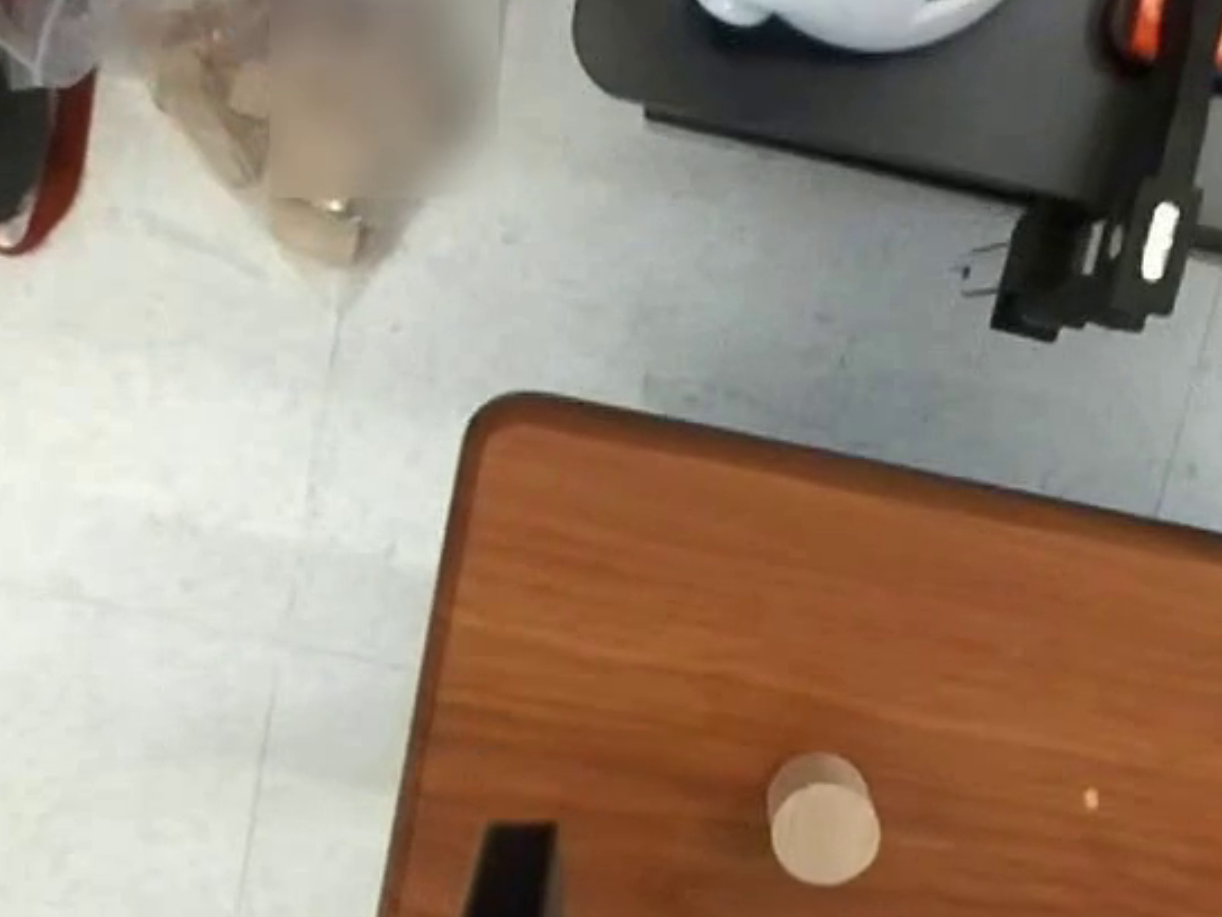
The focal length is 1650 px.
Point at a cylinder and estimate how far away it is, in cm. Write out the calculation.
Pixel: (827, 832)
Endpoints: (770, 826), (877, 813)
Size in pixels = √((877 - 770)² + (826 - 813)²) = 108 px
True size ≈ 2.9 cm
Distance = focal length × true size / size in pixels = 1650 × 2.9 / 108 = 44.3 cm
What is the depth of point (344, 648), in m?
1.267
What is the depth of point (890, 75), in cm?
44.5
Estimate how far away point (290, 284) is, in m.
1.204
